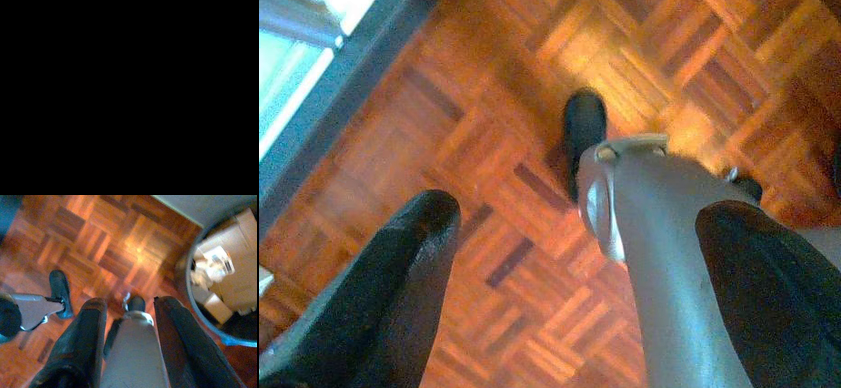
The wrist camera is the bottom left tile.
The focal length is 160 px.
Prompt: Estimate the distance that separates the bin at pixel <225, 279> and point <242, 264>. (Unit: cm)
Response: 5.2

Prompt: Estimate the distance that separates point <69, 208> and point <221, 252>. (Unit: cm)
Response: 57.4

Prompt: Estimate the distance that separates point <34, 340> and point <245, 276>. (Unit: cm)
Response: 78.8

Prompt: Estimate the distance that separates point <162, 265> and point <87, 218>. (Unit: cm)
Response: 35.0

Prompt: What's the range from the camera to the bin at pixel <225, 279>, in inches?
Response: 16.5

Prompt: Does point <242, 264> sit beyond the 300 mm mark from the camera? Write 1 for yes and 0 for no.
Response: 1

